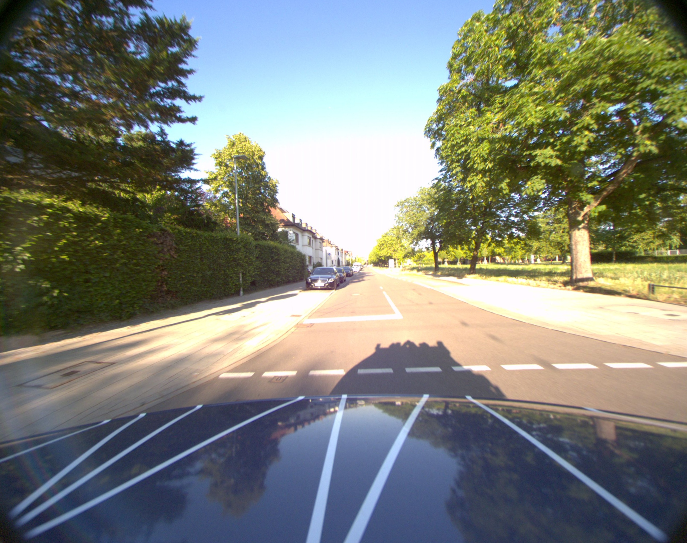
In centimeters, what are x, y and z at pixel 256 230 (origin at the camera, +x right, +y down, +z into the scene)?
(-717, -355, 1951)

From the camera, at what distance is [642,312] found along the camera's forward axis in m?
6.12

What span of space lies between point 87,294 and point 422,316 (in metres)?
8.50

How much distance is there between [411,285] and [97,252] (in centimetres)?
1481

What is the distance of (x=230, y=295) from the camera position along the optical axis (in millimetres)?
11380

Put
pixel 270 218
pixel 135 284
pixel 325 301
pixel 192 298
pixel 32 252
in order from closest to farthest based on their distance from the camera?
pixel 32 252 → pixel 135 284 → pixel 192 298 → pixel 325 301 → pixel 270 218

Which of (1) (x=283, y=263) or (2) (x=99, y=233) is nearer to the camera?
(2) (x=99, y=233)

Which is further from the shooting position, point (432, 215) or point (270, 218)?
point (432, 215)

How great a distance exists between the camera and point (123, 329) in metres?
6.49

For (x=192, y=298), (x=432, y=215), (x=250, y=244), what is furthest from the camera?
(x=432, y=215)

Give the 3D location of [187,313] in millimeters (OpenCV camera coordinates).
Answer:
(-5565, 1385, 8539)

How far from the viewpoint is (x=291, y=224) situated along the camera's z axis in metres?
31.1

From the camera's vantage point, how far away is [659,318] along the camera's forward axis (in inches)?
220

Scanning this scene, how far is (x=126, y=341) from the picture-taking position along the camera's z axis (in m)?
5.45

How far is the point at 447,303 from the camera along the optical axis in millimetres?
8980

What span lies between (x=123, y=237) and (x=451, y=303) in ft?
33.6

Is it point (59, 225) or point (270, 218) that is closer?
point (59, 225)

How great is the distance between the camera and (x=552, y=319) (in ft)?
19.8

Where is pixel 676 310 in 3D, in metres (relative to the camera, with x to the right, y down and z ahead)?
(8.34, 0.90, 6.07)

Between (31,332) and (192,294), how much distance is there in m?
4.11

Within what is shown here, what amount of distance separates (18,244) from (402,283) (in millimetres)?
16978

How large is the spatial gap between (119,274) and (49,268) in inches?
54.6

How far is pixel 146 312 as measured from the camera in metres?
7.17
